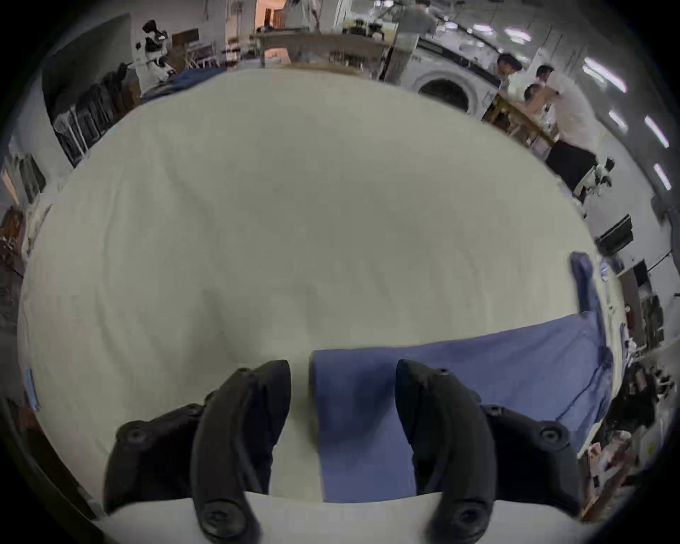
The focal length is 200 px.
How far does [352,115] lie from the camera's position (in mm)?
271

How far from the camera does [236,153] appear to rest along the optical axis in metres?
0.187

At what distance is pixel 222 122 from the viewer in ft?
0.712

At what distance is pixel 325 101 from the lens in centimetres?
29.2

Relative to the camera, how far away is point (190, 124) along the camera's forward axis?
21.0 centimetres

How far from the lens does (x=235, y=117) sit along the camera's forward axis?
0.226 metres

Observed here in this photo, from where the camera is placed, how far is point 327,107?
276 mm

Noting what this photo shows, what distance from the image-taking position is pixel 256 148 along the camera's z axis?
19.5 cm

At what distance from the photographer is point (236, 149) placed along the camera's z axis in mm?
190
